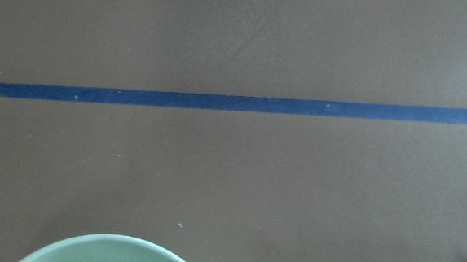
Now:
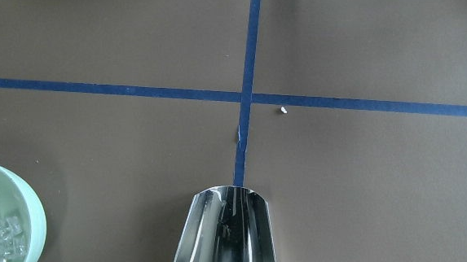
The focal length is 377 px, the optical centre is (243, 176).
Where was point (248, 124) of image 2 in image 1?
out of view
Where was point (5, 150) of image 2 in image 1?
[120, 208]
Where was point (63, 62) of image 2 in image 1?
[216, 63]
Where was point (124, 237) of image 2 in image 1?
out of view
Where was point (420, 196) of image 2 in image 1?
out of view
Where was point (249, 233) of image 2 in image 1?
out of view
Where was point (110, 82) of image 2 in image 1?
[298, 95]
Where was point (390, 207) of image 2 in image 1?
out of view
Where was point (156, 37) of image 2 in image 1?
[367, 25]
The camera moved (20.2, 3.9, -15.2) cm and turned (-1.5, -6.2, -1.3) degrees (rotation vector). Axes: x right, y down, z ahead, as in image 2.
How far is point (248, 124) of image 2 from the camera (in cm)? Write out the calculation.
Match in image 1: out of view, so can't triangulate
Estimated depth ≈ 37.4 cm
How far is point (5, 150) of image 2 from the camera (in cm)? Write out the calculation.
Match in image 1: (120, 208)
Lens distortion: small
Without the rotation = (120, 208) rotated by (1.5, 6.2, 1.3) degrees = (163, 195)
Shift in x = 163 − 5 = 158 px
Pixels from centre = 163 − 243 = -80 px
Depth = (focal length × move right − pixels from centre × move ahead) / shift = (377 × 20.2 − (-80) × (-15.2)) / 158 = (7615.4 − 1216) / 158 = 6399.4 / 158 = 40.5 cm
